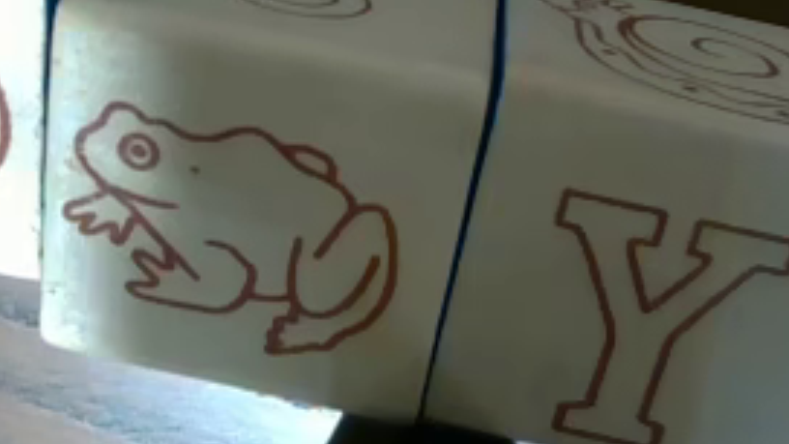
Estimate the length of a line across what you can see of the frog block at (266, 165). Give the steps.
True size ≈ 3.0 cm
Opposite edges: (48, 123), (466, 205)
Size in the image = √((466 − 48)² + (205 − 123)²) = 426 px
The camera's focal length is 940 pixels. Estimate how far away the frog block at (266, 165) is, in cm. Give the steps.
Depth = focal length × true size / size in the image = 940 × 3.0 / 426 = 6.6 cm
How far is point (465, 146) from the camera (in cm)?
6.3
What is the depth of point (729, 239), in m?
0.063
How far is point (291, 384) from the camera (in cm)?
7.1
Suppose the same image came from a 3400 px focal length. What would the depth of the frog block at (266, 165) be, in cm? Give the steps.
Depth = focal length × true size / size in the image = 3400 × 3.0 / 426 = 23.9 cm
